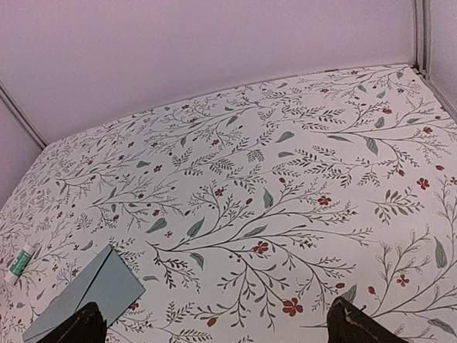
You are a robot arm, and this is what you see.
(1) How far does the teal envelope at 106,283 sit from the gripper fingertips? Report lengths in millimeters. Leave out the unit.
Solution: 270
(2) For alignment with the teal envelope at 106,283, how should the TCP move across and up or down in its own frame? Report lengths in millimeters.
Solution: left by 138 and down by 164
